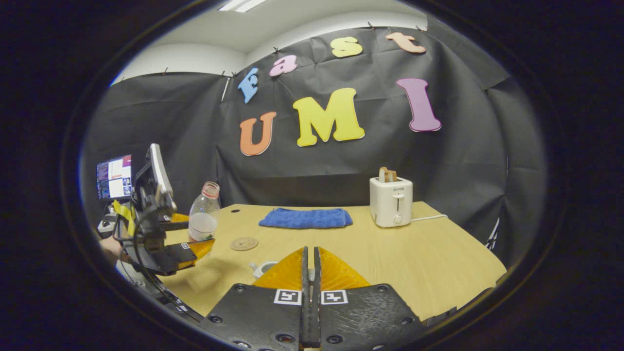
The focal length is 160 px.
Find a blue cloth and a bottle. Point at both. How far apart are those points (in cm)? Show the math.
Blue cloth: pixel (306, 218), depth ≈ 62.3 cm
Bottle: pixel (203, 214), depth ≈ 23.7 cm
Difference in the image plane ≈ 18.9 cm
Depth difference = 62.3 - 23.7 = 38.6 cm
Total distance = sqrt(difference in the image plane^2 + depth difference^2) = sqrt(18.9^2 + 38.6^2) = 43.0 cm
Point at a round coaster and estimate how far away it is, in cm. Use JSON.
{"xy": [244, 243], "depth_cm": 45.5}
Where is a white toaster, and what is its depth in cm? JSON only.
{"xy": [394, 201], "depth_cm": 45.8}
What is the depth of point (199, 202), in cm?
24.1
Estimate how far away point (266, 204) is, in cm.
108.3
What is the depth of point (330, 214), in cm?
65.0
